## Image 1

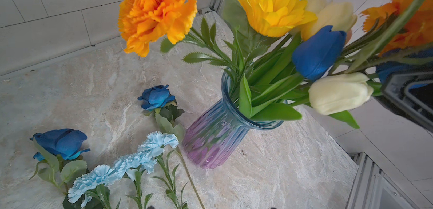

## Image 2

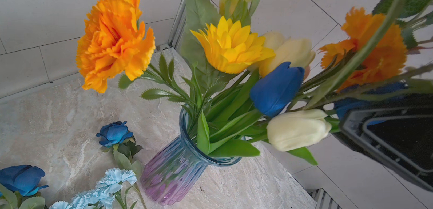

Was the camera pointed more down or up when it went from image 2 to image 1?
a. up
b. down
b.
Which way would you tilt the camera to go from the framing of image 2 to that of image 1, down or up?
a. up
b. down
b.
